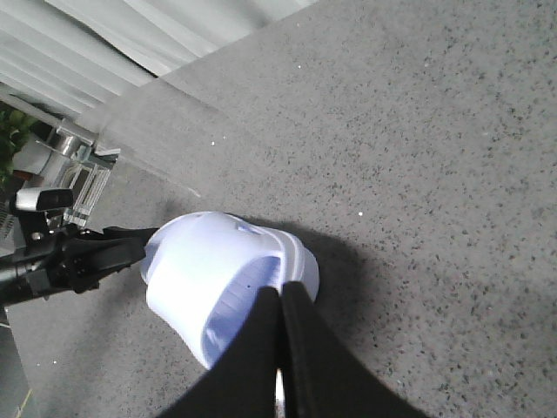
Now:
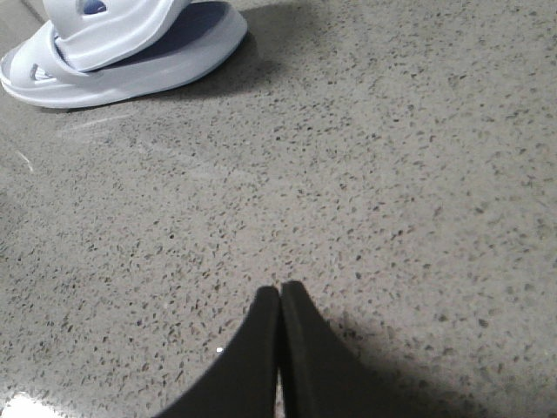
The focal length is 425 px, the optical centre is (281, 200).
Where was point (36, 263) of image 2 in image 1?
out of view
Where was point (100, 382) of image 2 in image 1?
out of view
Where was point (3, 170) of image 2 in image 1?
[160, 369]
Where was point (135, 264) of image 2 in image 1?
out of view
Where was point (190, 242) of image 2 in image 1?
out of view
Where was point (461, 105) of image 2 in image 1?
out of view
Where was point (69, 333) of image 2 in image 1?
out of view
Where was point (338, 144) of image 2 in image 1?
out of view
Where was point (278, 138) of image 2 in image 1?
out of view
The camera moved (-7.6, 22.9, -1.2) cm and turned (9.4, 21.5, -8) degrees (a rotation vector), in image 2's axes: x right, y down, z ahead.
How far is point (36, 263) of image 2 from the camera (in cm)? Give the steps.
In image 1: out of view, so can't triangulate
Depth by eye ≈ 23.8 cm
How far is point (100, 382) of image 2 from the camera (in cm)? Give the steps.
In image 1: out of view, so can't triangulate
Depth by eye ≈ 16.8 cm
